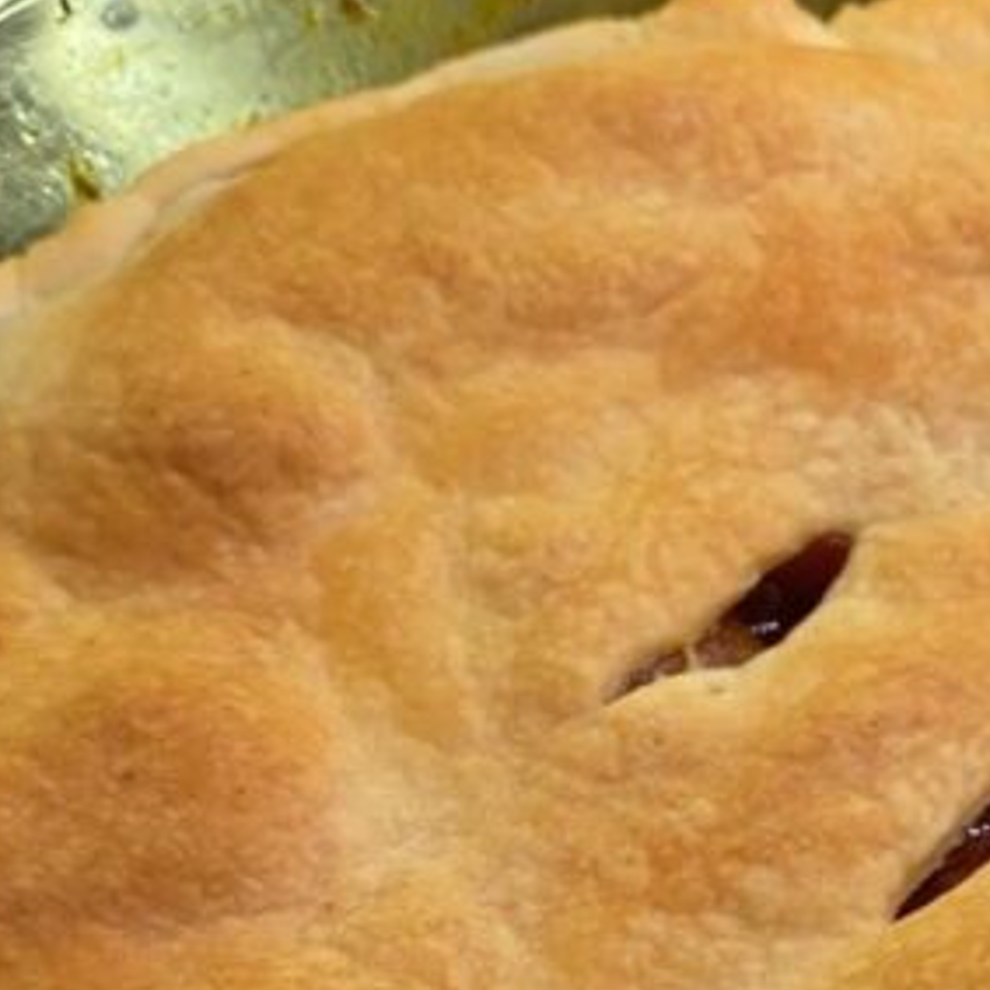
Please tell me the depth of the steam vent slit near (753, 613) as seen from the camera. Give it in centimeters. 47.0 centimeters.
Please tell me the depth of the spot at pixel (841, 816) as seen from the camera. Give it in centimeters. 44.5 centimeters.
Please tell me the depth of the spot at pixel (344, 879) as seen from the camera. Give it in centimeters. 45.1 centimeters.
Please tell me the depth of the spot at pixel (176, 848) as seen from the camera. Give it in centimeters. 44.8 centimeters.
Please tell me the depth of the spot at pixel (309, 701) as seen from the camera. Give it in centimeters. 46.0 centimeters.
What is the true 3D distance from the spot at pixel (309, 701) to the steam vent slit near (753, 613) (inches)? 1.9 inches.
